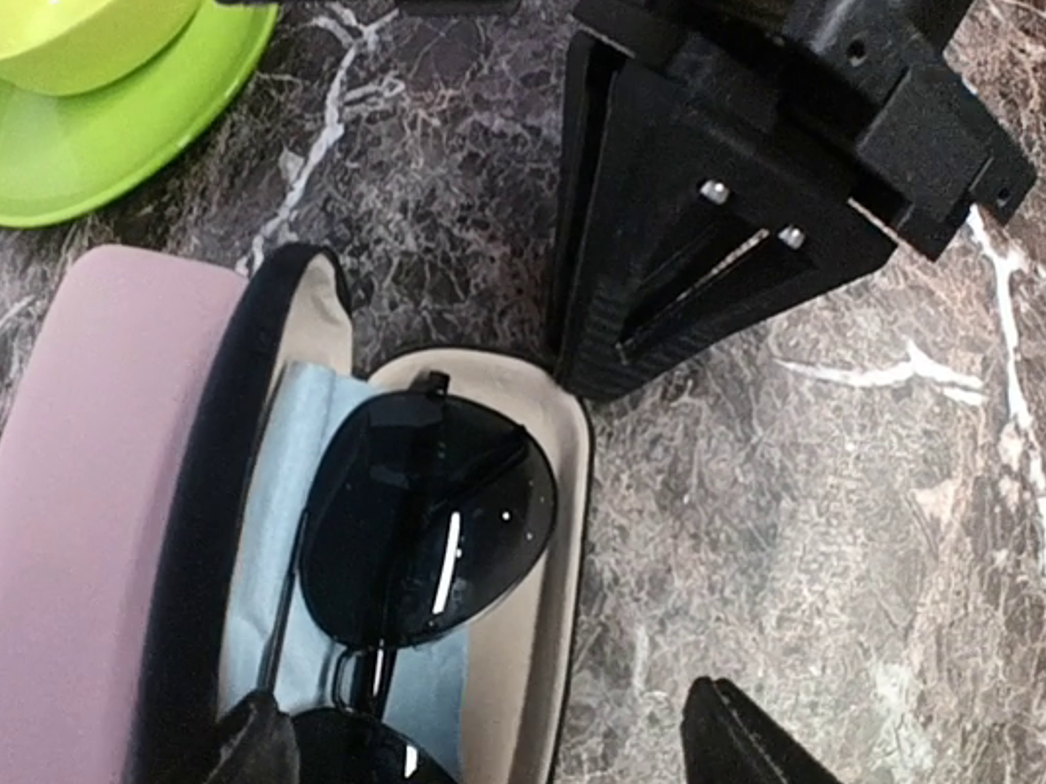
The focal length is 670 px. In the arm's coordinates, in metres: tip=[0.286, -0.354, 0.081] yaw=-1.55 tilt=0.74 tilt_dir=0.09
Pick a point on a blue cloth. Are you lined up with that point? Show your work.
Blue cloth: pixel (438, 677)
Going straight down, the gripper lands at: (506, 668)
Offset right in the picture ≈ -0.015 m
Offset up in the picture ≈ 0.000 m
Picture right, in the arm's axes = (cos(yaw), sin(yaw)) = (cos(-1.55), sin(-1.55)) = (0.021, -1.000)
Picture up, in the arm's axes = (-sin(yaw), cos(yaw)) = (1.000, 0.021)
Move = offset right × picture right + offset up × picture up = -0.015 × (0.021, -1.000) + 0.000 × (1.000, 0.021) = (0.000, 0.015) m
Target = tip + move = (0.286, -0.354) + (0.000, 0.015) = (0.286, -0.339) m
Length of the move = √(0.000² + 0.015²) = 0.015 m
Lined up (within 0.02 m)? 0.015 < 0.02, so yes
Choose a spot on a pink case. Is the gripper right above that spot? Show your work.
Pink case: pixel (47, 638)
Going straight down, the gripper lands at: (506, 668)
Offset right in the picture ≈ -0.113 m
Offset up in the picture ≈ 0.001 m
Picture right, in the arm's axes = (cos(yaw), sin(yaw)) = (cos(-1.55), sin(-1.55)) = (0.021, -1.000)
Picture up, in the arm's axes = (-sin(yaw), cos(yaw)) = (1.000, 0.021)
Move = offset right × picture right + offset up × picture up = -0.113 × (0.021, -1.000) + 0.001 × (1.000, 0.021) = (-0.001, 0.113) m
Target = tip + move = (0.286, -0.354) + (-0.001, 0.113) = (0.285, -0.241) m
Length of the move = √((-0.001)² + 0.113²) = 0.113 m
Lined up (within 0.02 m)? 0.113 ≥ 0.02, so no
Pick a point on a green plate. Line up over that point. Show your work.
Green plate: pixel (34, 159)
Going straight down, the gripper lands at: (506, 668)
Offset right in the picture ≈ -0.175 m
Offset up in the picture ≈ 0.166 m
Picture right, in the arm's axes = (cos(yaw), sin(yaw)) = (cos(-1.55), sin(-1.55)) = (0.021, -1.000)
Picture up, in the arm's axes = (-sin(yaw), cos(yaw)) = (1.000, 0.021)
Move = offset right × picture right + offset up × picture up = -0.175 × (0.021, -1.000) + 0.166 × (1.000, 0.021) = (0.162, 0.178) m
Target = tip + move = (0.286, -0.354) + (0.162, 0.178) = (0.448, -0.176) m
Length of the move = √(0.162² + 0.178²) = 0.241 m
Lined up already (within 0.02 m)? 0.241 ≥ 0.02, so no
